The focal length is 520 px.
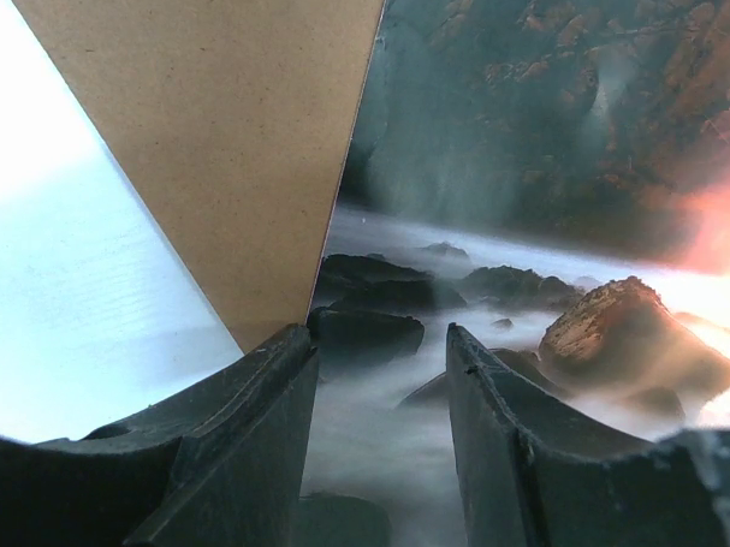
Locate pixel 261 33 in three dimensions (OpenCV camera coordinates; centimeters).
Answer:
(-2.3, -5.4, 11.9)

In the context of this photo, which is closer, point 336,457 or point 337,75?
point 337,75

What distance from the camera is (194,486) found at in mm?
67

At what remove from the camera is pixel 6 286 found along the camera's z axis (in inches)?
5.20

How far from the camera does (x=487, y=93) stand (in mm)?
130

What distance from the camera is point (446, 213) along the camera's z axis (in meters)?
0.143

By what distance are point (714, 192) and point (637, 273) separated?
0.106ft

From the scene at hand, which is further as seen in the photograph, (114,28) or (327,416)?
(327,416)

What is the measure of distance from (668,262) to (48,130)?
0.175 m

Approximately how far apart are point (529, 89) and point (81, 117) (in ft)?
0.350

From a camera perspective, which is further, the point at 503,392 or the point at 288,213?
the point at 288,213

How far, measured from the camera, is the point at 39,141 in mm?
119

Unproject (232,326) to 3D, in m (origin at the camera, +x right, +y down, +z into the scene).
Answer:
(-0.037, 0.015, 0.150)

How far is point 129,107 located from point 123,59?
10mm

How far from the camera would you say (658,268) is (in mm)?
161

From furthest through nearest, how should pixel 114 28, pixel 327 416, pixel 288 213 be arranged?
1. pixel 327 416
2. pixel 288 213
3. pixel 114 28

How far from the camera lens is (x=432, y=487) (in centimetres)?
18.1

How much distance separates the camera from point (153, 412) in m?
0.085

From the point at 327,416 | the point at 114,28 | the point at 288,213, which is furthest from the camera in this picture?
the point at 327,416

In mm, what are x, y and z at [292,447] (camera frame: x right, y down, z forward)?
(-17, 41, 123)

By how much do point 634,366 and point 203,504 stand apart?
159 millimetres

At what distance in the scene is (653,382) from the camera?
7.18 inches
